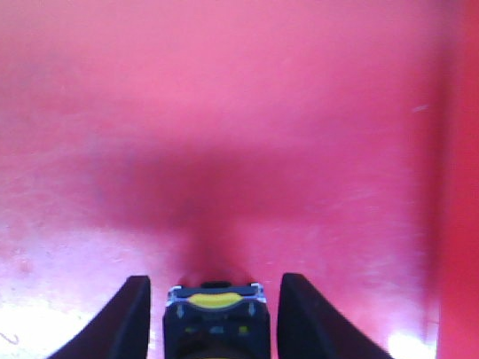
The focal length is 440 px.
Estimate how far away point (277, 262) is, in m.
0.165
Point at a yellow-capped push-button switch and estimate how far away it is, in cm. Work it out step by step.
Location: (228, 299)
Edges: (189, 301), (240, 299)
Apparent span = sqrt((240 - 189)**2 + (301 - 299)**2) = 51 px
True span ~ 1.5 cm
Distance = focal length * true span / apparent span = 440 * 1.5 / 51 = 12.9 cm
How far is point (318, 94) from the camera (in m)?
0.160
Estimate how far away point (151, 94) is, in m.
0.161
